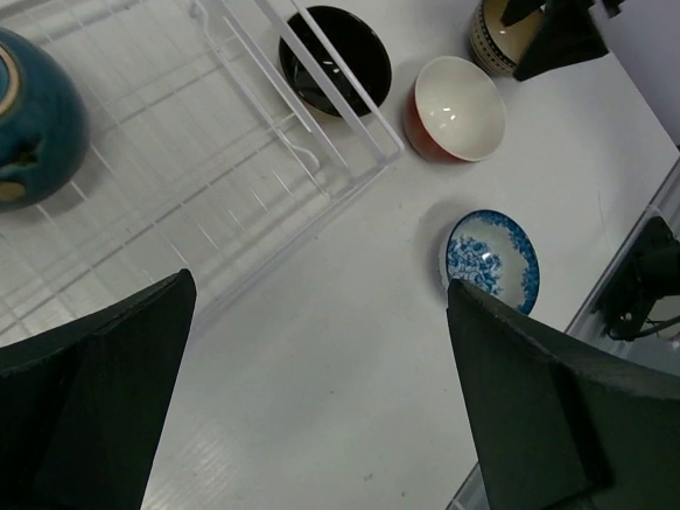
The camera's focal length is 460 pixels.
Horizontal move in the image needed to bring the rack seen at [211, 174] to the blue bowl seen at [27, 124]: left.
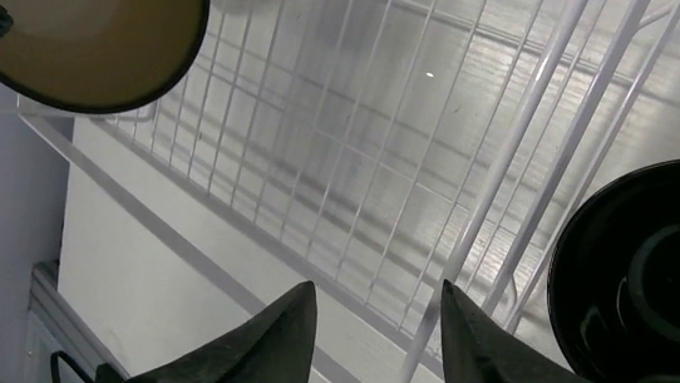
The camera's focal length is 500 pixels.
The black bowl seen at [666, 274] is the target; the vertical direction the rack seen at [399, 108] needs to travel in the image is down.
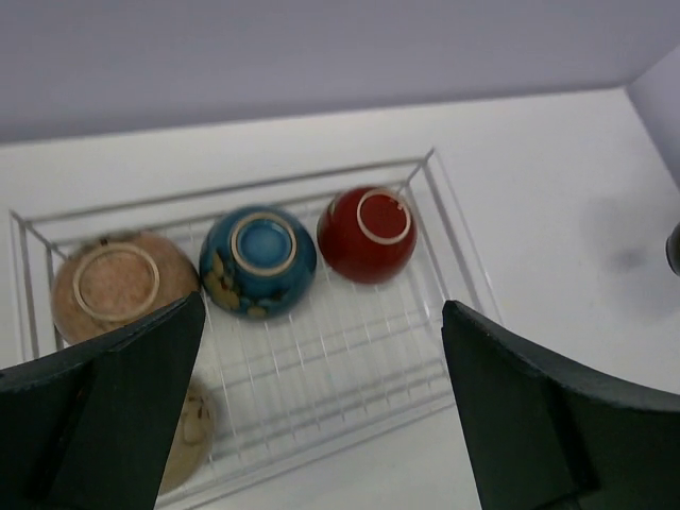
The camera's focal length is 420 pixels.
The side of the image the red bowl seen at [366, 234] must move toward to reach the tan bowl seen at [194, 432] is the left.
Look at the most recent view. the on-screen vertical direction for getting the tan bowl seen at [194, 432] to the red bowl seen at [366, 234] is up
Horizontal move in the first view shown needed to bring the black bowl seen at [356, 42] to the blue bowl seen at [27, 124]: left.
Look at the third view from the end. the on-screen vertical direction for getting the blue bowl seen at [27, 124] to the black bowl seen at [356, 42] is up
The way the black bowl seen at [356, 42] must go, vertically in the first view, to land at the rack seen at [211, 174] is down.
